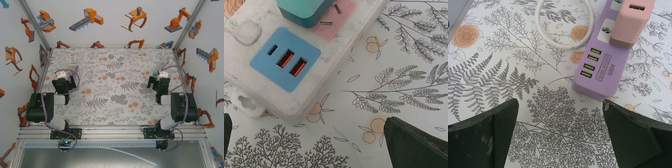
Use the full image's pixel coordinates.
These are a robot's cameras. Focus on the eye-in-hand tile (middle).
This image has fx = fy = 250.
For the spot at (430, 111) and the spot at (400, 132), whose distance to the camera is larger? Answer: the spot at (430, 111)
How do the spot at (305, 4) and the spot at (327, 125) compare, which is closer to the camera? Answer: the spot at (305, 4)
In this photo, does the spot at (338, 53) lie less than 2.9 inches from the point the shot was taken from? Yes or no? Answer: no
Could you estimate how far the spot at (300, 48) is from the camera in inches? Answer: 6.2 inches
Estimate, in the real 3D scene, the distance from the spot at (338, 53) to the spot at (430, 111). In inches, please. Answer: 3.2 inches
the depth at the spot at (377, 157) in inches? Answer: 6.8 inches
